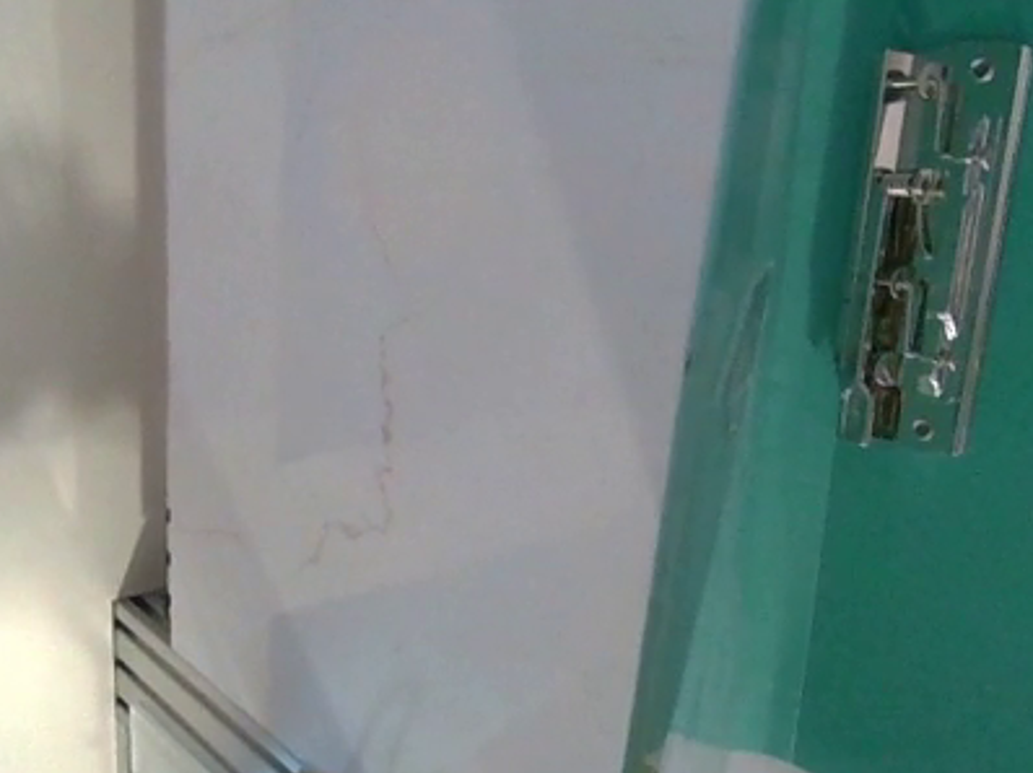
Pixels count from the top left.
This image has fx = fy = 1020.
Q: Is the silver metal clip at pixel (951, 102) small enough across to fit a 0.02 metres opening?
[A] Yes
[B] No
A: B
Q: Looking at this picture, how long is the silver metal clip at pixel (951, 102)?
[A] 0.067 metres
[B] 0.101 metres
A: B
